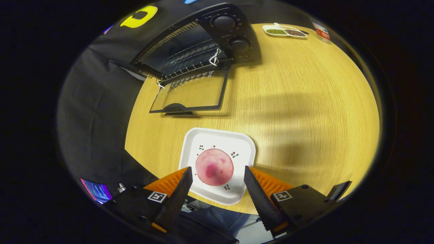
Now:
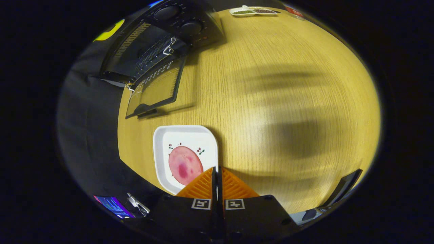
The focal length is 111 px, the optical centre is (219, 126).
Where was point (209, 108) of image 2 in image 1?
[242, 120]
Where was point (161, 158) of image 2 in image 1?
[187, 157]
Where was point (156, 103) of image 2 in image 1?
[195, 107]
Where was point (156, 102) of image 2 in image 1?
[196, 106]
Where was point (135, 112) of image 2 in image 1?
[165, 109]
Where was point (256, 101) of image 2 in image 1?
[281, 122]
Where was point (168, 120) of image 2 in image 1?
[199, 123]
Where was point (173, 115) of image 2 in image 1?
[205, 119]
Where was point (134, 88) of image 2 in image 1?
[164, 85]
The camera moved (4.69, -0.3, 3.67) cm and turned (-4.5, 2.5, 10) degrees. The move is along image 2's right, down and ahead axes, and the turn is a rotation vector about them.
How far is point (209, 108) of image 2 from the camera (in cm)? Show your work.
Match in image 1: (242, 120)
Lens distortion: small
With the camera's turn undone = (242, 120) rotated by (4.5, -2.5, -10) degrees = (235, 108)
Disparity in x = 235 − 209 = 26 px
Pixels from centre = 235 − 219 = 16 px
Depth = (focal length × move right − pixels from centre × move ahead) / disparity = (111 × 4.69 − 16 × 3.67) / 26 = (520.59 − 58.72) / 26 = 461.87 / 26 = 17.8 cm
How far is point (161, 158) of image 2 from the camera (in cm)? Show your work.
Match in image 1: (187, 157)
Lens distortion: too large to triangulate
Estimated depth ≈ 20.2 cm
